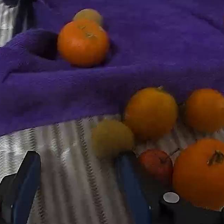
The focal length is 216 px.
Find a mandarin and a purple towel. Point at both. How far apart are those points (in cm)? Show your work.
Mandarin: at (83, 43), depth ~ 15.5 cm
Purple towel: at (155, 55), depth ~ 18.7 cm
Gap across the image ~ 6.6 cm
Depth gap = 18.7 - 15.5 = 3.2 cm
Distance = sqrt(gap across the image**2 + depth gap**2) = sqrt(6.6**2 + 3.2**2) = 7.3 cm
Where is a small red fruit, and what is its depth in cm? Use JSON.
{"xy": [157, 165], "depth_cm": 10.8}
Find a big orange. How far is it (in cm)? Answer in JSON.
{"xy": [206, 174], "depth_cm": 8.7}
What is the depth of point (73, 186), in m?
0.119
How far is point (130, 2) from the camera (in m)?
0.256
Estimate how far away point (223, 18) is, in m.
0.246
